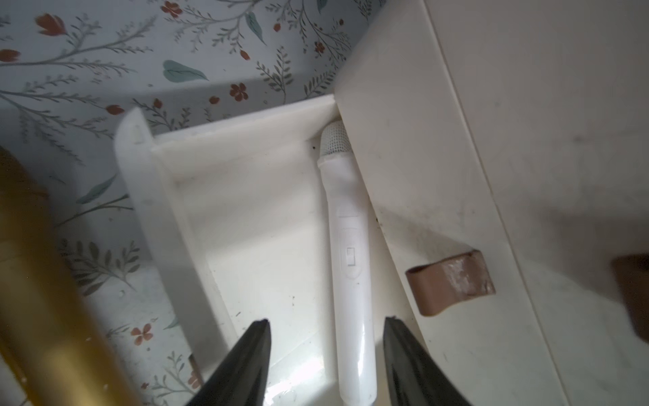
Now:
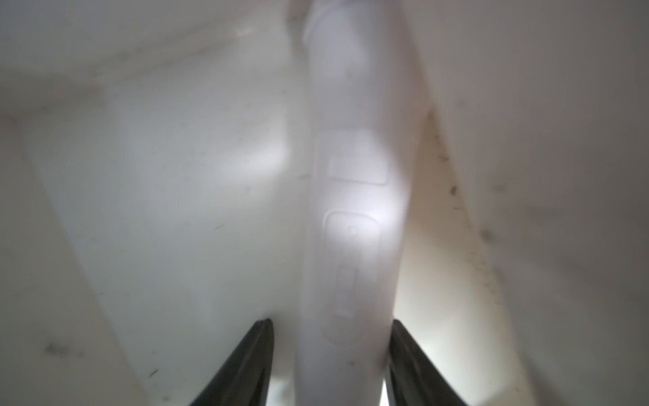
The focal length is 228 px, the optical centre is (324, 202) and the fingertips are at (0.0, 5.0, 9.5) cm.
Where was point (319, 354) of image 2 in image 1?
[344, 284]
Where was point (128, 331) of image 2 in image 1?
[226, 290]
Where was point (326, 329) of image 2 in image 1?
[346, 273]
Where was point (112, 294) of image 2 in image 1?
[219, 270]
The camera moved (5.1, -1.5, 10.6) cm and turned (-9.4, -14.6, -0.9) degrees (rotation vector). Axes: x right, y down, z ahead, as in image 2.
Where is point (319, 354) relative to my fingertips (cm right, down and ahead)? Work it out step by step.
Match in image 1: (344, 284)
Lens distortion: small
Corrected for the turn = (344, 284) rotated by (9.4, 14.6, 0.9) degrees = (402, 248)
Parallax in y = 248 - 354 = -106 px
Pixels from centre = 248 - 202 = 46 px
Depth = (focal length * move down - pixels from centre * move ahead) / parallax = (228 * (-1.5) - 46 * 10.6) / (-106) = (-342 - 487.6) / (-106) = -829.6 / (-106) = 7.8 cm
Right of the camera ≈ -0.2 cm
Down from the camera ≈ 4.9 cm
Offset = (right, down, depth) - fingertips = (-0.2, 4.9, 7.8) - (0.0, 5.0, 9.5) = (-0.2, -0.1, -1.7) cm
If I closed now, would that point be between the fingertips? yes
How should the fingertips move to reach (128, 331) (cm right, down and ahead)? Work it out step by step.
Match in image 1: (226, 290)
Lens distortion: small
Corrected for the turn = (226, 290) rotated by (9.4, 14.6, 0.9) degrees = (291, 244)
Parallax in x = 291 - 128 = 163 px
Pixels from centre = 291 - 324 = -33 px
Depth = (focal length * move right - pixels from centre * move ahead) / parallax = (228 * 5.1 - (-33) * 10.6) / 163 = (1162.8 - (-349.8)) / 163 = 1512.6 / 163 = 9.3 cm
Right of the camera ≈ -8.0 cm
Down from the camera ≈ 4.9 cm
Offset = (right, down, depth) - fingertips = (-8.0, 4.9, 9.3) - (0.0, 5.0, 9.5) = (-8.0, -0.1, -0.2) cm
If I closed now, would that point be between the fingertips? no
